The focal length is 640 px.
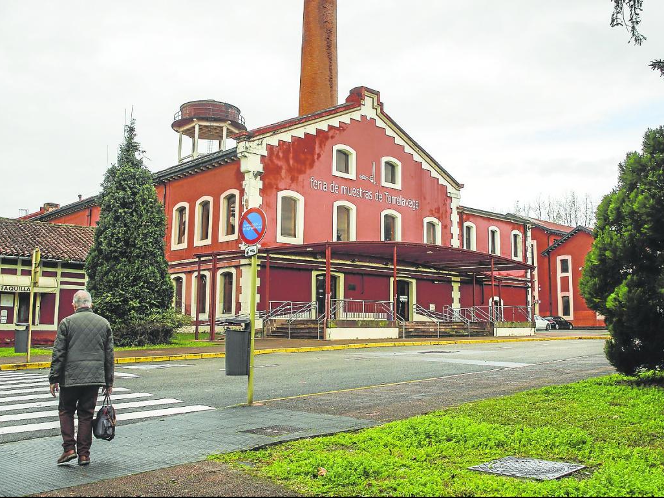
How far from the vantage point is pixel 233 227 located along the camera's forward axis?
99.1 ft

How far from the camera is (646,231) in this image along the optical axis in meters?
8.85

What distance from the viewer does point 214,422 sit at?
7909 millimetres

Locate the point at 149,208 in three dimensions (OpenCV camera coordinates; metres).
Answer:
(-6.84, -1.51, 24.21)

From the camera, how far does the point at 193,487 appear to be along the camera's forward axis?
495 centimetres

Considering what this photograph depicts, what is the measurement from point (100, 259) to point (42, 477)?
19.2 meters

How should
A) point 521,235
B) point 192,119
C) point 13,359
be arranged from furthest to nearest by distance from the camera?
point 521,235
point 192,119
point 13,359

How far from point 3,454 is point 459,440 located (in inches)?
174

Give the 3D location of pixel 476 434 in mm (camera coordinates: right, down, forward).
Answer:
(1461, 1875, 6467)

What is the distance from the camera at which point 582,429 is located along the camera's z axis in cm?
665

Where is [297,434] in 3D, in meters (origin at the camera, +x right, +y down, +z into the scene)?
(-0.38, 2.01, 6.96)

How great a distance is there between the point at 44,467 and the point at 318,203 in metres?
26.1

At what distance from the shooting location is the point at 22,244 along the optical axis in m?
27.2

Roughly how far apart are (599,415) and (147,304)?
725 inches

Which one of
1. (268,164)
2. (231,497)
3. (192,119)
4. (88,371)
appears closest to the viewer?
(231,497)

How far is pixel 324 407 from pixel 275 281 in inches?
797

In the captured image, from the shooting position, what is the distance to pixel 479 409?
8109 mm

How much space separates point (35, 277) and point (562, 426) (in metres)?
14.5

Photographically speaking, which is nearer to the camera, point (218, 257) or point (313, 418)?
point (313, 418)

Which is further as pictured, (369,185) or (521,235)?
(521,235)

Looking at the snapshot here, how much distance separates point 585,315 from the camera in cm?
5298

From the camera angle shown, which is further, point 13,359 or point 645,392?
point 13,359

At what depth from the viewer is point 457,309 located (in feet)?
118
